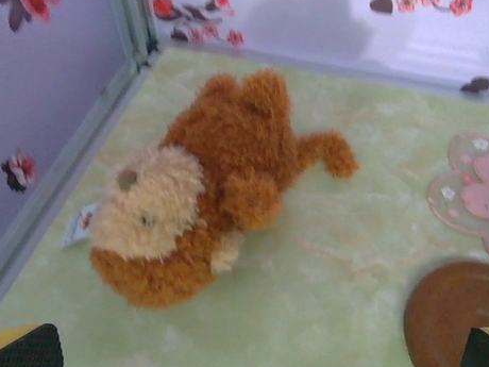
If only the right half of the picture were blacked out, would the brown coaster at (444,320) be mostly blacked out too? yes
Would the horizontal pixel coordinate of the centre be smaller than that of the brown coaster at (444,320)? yes
